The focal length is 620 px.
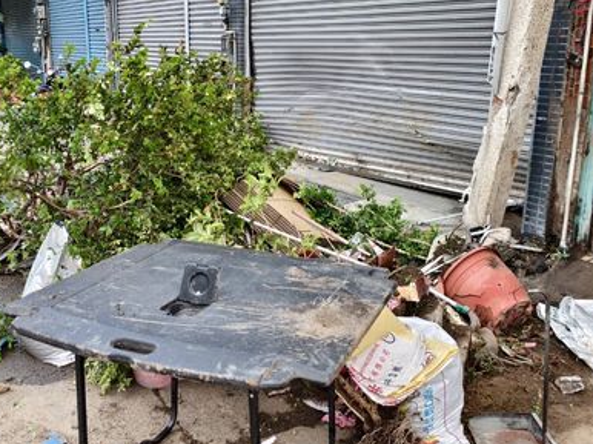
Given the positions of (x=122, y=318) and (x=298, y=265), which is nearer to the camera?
(x=122, y=318)

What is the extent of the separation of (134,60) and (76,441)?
8.15ft

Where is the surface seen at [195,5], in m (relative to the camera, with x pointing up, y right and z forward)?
(3.45, -1.60, 9.73)

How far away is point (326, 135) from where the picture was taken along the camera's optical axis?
24.9 feet

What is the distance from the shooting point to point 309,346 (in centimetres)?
200

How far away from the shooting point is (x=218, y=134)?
475 cm

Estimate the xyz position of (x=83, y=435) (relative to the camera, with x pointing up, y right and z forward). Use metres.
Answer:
(-0.86, -0.86, 2.55)

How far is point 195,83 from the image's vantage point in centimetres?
504

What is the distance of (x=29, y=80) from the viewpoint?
4.36 m

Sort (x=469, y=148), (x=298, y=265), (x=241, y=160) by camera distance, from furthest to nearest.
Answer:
(x=469, y=148)
(x=241, y=160)
(x=298, y=265)

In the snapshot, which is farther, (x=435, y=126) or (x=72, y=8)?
(x=72, y=8)

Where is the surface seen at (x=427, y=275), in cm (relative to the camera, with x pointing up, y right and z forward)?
(-37, 91, 433)

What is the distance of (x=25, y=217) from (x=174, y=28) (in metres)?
6.71

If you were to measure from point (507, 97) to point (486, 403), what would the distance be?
221 centimetres

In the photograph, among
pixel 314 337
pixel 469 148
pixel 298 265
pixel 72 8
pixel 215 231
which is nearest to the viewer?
pixel 314 337

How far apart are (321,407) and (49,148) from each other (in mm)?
2646

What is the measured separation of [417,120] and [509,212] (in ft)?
4.68

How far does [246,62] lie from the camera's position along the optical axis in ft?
28.5

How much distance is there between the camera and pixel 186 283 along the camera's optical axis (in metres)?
2.35

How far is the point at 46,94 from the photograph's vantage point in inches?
177

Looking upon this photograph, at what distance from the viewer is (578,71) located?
15.0ft

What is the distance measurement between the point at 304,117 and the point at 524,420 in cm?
539

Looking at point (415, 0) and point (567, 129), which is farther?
point (415, 0)
